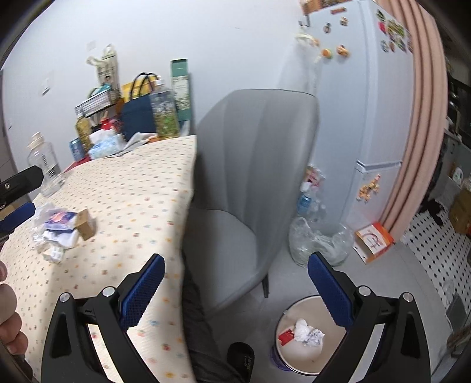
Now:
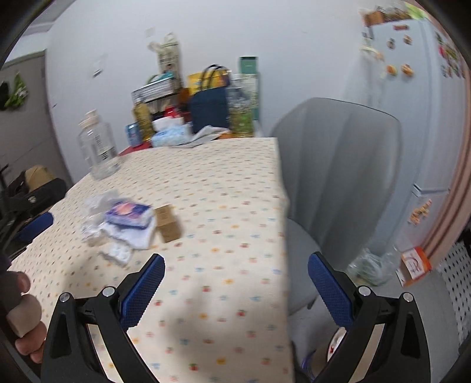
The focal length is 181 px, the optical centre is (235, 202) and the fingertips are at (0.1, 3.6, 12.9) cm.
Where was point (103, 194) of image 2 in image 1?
[42, 207]
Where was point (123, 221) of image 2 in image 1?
[56, 226]
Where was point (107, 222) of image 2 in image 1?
[47, 230]
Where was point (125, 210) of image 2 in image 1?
[59, 218]
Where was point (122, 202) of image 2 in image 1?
[58, 212]
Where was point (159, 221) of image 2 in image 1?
[77, 222]
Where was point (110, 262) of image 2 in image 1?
[50, 262]
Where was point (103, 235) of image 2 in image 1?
[45, 241]
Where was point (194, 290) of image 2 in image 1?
[97, 274]
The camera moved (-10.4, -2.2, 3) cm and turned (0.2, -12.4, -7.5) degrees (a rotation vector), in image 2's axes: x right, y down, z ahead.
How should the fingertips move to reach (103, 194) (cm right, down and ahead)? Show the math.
Match in image 1: (42, 207)
Lens distortion: too large to triangulate
Depth by eye ≈ 23.7 cm
Right of the camera ≈ -21.5 cm
Down from the camera ≈ -1.3 cm
Offset = (right, down, depth) - fingertips = (-21.5, -1.3, 23.7) - (0.1, 3.6, 12.9) = (-21.6, -4.9, 10.8) cm
Is that point where the fingertips would close? no
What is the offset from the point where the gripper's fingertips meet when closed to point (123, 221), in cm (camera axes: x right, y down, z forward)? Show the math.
Match in image 1: (56, 226)
Lens distortion: too large to triangulate
Depth by eye ≈ 23.4 cm
Right of the camera ≈ -16.8 cm
Down from the camera ≈ 2.8 cm
Offset = (right, down, depth) - fingertips = (-16.8, 2.8, 23.4) - (0.1, 3.6, 12.9) = (-16.9, -0.8, 10.5) cm
Is that point where the fingertips would close? no
